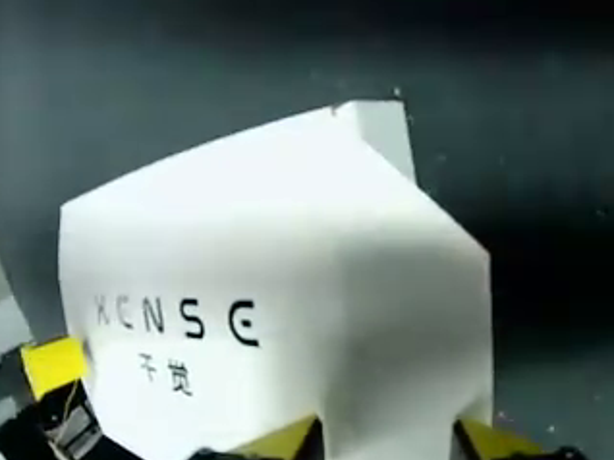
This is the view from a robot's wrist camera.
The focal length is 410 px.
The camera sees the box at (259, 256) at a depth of 13.0 cm.
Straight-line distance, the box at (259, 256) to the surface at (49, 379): 15.1 cm.
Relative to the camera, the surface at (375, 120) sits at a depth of 11.8 cm.
